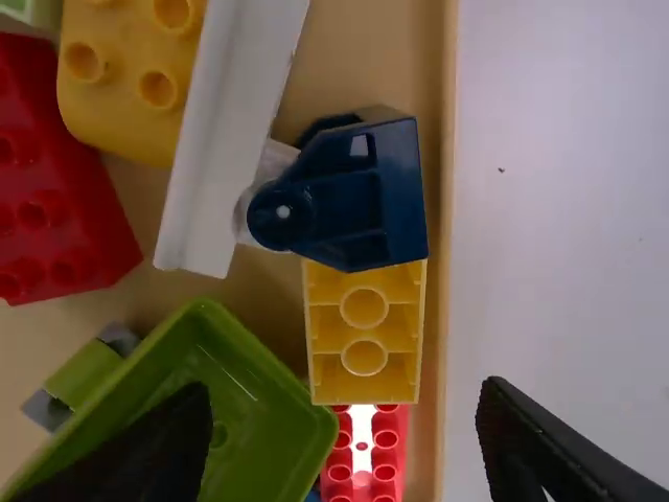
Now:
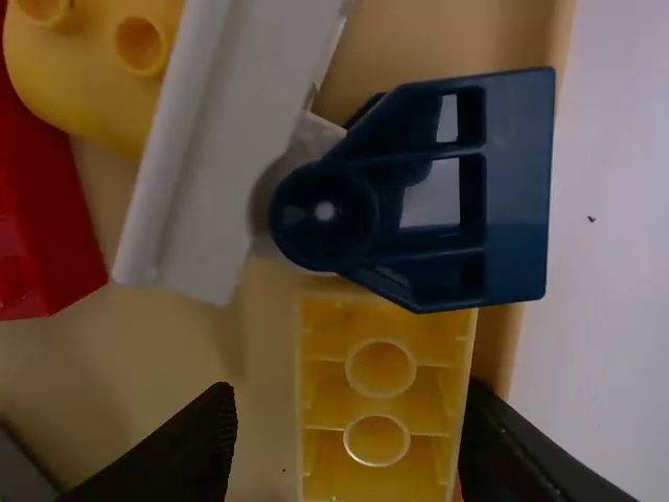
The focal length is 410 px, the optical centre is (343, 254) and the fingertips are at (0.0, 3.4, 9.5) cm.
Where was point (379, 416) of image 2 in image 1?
[364, 341]
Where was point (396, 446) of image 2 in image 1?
[378, 360]
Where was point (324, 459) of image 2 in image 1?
[329, 373]
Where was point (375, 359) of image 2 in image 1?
[360, 301]
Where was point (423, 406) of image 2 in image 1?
[395, 332]
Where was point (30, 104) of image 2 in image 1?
[77, 134]
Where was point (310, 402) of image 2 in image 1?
[317, 334]
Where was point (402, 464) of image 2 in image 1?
[383, 373]
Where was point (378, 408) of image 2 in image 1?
[364, 335]
